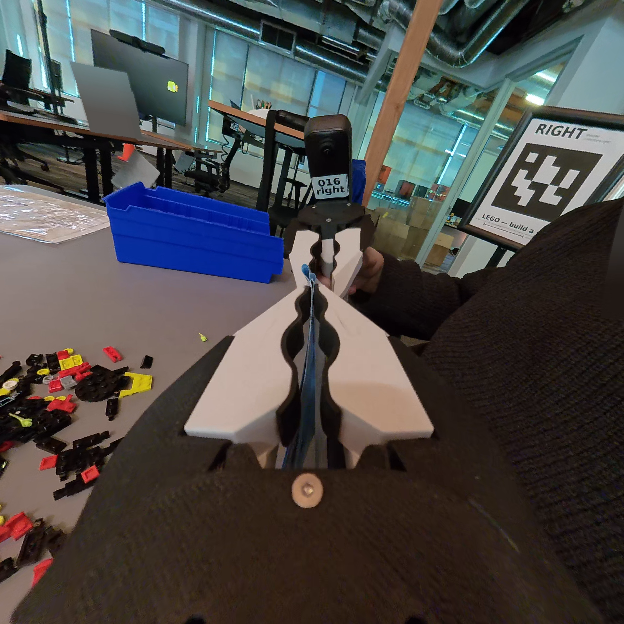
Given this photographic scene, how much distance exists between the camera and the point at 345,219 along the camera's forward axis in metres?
0.273

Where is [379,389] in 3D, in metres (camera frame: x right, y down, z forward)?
(0.019, 0.022, 0.075)

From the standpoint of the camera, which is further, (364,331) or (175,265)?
(175,265)

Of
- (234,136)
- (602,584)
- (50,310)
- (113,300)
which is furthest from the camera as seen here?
(234,136)

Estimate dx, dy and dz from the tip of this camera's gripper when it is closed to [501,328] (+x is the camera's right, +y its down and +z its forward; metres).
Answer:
(0.175, 0.030, 0.090)

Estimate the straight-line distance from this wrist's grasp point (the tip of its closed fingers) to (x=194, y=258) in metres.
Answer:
0.396

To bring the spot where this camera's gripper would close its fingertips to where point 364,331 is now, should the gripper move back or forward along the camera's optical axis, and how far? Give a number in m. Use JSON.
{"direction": "back", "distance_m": 0.055}

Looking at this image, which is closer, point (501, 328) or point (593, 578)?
point (593, 578)

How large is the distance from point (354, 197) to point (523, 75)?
8.429 ft

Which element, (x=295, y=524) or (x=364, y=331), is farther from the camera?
(x=364, y=331)

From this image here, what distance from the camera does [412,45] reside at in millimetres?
2176

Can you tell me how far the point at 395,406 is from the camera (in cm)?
7.1

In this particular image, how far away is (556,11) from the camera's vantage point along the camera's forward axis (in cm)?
234.0

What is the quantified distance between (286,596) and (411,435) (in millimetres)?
40

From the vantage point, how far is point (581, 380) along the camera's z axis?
16.9 cm

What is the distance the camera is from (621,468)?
13.7cm

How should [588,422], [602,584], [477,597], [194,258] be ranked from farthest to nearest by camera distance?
1. [194,258]
2. [588,422]
3. [602,584]
4. [477,597]

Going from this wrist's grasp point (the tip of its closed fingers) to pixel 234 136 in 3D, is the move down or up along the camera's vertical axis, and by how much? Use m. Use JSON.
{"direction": "up", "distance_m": 1.143}

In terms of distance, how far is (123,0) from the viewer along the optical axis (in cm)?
479.7

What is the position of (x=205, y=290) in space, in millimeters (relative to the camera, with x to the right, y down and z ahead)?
(-184, -38, 452)

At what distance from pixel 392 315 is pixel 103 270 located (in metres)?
0.464

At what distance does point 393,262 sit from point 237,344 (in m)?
0.351

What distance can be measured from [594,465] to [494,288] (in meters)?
0.196

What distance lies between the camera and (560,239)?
27.3 centimetres

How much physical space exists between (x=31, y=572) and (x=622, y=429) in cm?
33.2

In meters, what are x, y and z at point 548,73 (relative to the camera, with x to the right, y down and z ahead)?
(2.553, -2.578, 2.827)

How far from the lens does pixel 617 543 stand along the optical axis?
0.124 metres
